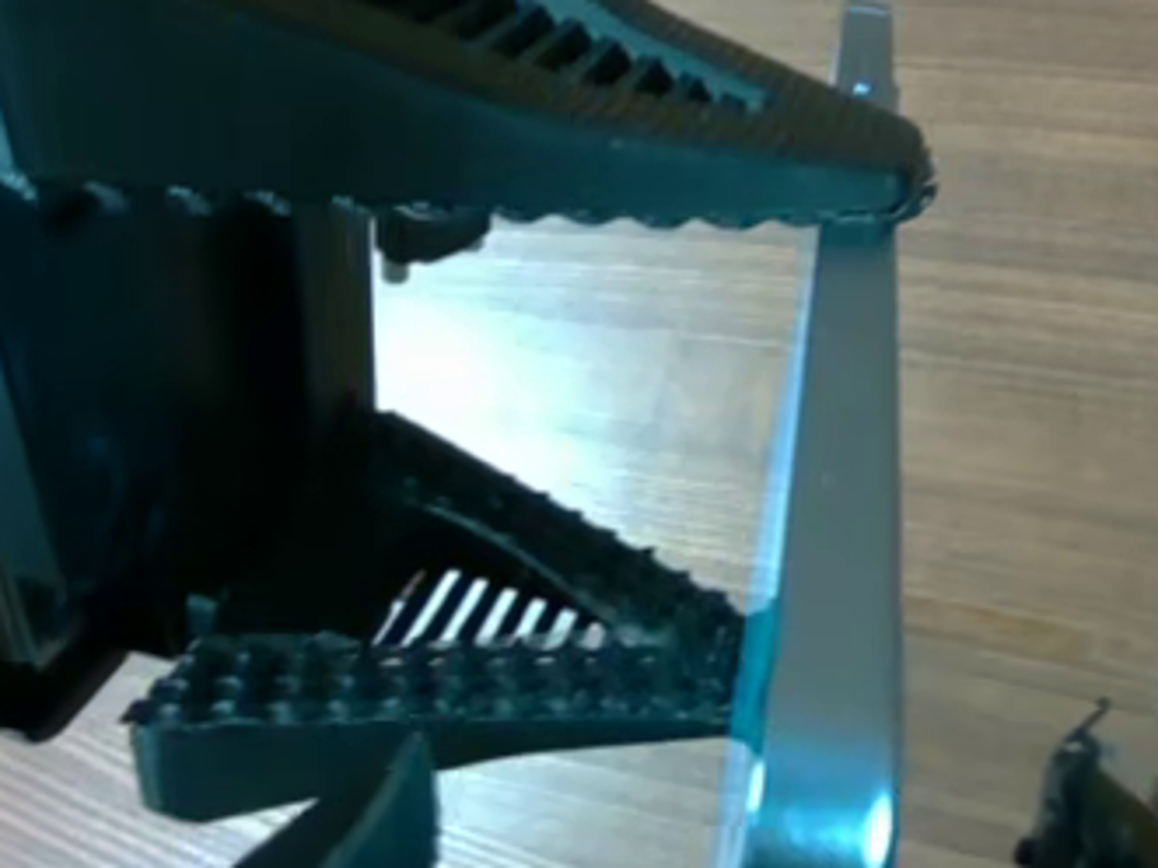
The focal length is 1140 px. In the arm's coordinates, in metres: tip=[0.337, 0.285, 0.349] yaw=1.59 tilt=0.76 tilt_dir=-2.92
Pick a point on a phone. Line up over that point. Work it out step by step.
Phone: at (823, 635)
Where the gripper would land: (916, 764)
Error right in the picture: about 0.011 m, ignoring height (the point only appears left of the landing spot because of the viewpoint)
Error up in the picture: about 0.012 m
Picture right, in the arm's axes = (cos(yaw), sin(yaw)) = (cos(1.59), sin(1.59)) = (-0.019, 1.000)
Picture up, in the arm's axes = (-sin(yaw), cos(yaw)) = (-1.000, -0.019)
Move = error right * picture right + error up * picture up = 0.011 * (-0.019, 1.000) + 0.012 * (-1.000, -0.019) = (-0.012, 0.011) m
Goal = tip + move = (0.337, 0.285) + (-0.012, 0.011) = (0.325, 0.296) m
Distance to move = sqrt((-0.012)^2 + 0.011^2) = 0.016 m
Lined up to begin with (within 0.02 m)? 0.016 < 0.02, so yes
